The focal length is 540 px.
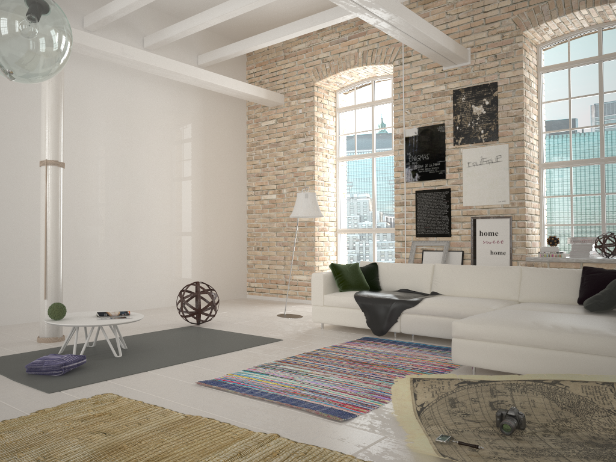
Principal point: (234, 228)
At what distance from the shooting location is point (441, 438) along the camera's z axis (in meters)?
2.79

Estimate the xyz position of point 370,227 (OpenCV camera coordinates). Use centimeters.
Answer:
(231, -1, 908)

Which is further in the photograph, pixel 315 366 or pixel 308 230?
pixel 308 230

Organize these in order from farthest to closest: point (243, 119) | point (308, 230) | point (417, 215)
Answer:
1. point (243, 119)
2. point (308, 230)
3. point (417, 215)

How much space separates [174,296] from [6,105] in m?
3.83

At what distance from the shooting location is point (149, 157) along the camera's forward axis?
27.8 feet

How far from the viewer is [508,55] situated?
22.9 ft

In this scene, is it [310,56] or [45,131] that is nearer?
[45,131]

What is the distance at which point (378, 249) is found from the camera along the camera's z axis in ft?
29.4

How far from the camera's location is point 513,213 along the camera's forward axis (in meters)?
6.91

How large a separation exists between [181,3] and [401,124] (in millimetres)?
3868

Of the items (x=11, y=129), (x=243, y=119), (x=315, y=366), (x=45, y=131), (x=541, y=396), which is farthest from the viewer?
(x=243, y=119)

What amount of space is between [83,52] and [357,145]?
479 centimetres

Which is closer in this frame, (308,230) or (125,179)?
(125,179)

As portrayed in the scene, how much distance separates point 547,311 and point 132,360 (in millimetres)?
3721

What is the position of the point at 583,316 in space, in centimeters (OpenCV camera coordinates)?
(282, 71, 432)

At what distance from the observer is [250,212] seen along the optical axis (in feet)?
32.9

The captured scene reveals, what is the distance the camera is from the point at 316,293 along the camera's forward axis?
644 centimetres

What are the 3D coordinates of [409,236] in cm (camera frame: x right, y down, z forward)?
(257, 12, 786)

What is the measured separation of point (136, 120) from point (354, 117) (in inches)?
148

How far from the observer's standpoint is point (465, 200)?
7288 mm

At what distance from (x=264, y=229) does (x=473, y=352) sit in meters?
5.85

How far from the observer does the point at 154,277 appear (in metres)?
8.50
